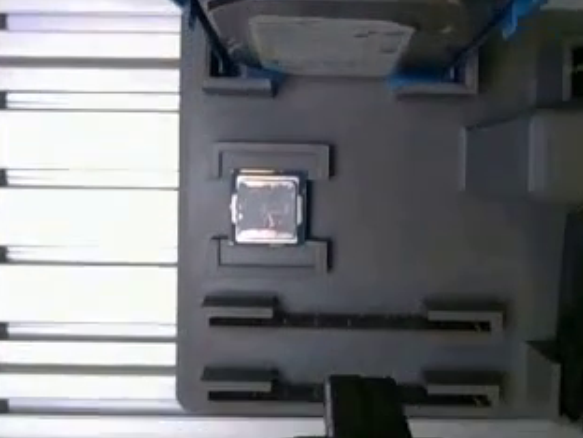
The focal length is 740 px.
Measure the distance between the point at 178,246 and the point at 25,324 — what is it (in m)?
0.092

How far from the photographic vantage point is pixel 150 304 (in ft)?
1.251

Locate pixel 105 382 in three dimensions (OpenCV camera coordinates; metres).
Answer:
(-0.096, 0.084, 0.385)

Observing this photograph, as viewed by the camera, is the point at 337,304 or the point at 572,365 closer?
the point at 572,365

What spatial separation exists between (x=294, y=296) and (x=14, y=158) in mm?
159

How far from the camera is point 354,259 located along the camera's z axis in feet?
1.212

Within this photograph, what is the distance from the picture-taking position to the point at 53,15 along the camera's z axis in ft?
1.222

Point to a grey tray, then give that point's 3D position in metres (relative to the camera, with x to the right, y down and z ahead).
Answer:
(402, 191), at (0.055, -0.014, 0.367)

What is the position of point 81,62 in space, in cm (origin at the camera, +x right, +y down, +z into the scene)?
(-10.6, -7.9, 37.4)

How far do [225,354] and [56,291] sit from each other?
93mm

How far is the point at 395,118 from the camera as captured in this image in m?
0.364

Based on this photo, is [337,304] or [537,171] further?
[337,304]

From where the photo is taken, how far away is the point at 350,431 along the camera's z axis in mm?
138

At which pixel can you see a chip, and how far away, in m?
[268,210], 0.357 m

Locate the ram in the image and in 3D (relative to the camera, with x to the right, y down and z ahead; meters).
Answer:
[365, 321], at (0.037, 0.051, 0.368)

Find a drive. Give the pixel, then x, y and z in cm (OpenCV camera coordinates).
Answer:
(346, 25), at (1.9, -6.7, 25.3)

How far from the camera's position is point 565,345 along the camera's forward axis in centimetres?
33.6

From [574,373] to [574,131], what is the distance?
13.8 centimetres

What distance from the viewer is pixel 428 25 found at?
252 mm

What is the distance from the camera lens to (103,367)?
386 mm

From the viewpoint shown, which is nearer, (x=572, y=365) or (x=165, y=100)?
(x=572, y=365)
